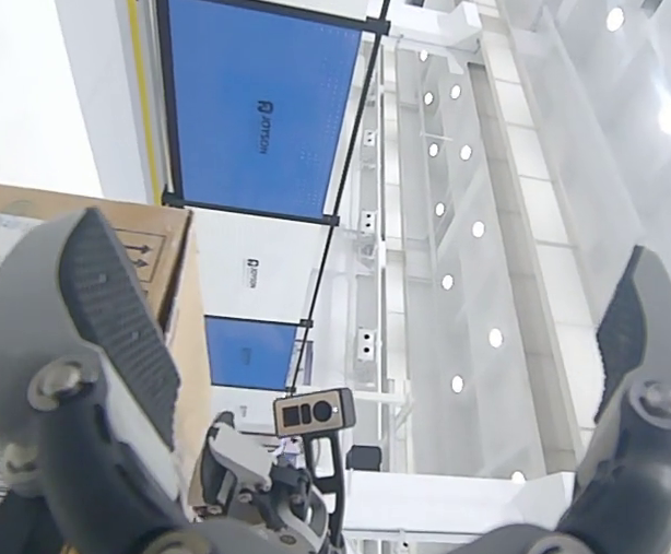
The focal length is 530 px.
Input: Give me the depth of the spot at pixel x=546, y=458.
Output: About 5.37 meters.
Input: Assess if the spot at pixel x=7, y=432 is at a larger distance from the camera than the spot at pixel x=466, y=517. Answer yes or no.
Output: No.
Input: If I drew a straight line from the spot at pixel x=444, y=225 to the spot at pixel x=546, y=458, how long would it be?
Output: About 3.32 meters.
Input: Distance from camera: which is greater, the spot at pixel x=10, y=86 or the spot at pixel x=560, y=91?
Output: The spot at pixel x=560, y=91.
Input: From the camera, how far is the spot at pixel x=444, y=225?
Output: About 7.35 meters.
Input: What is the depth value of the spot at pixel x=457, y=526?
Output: About 5.71 meters.
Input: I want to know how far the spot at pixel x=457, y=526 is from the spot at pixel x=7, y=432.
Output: About 6.36 meters.
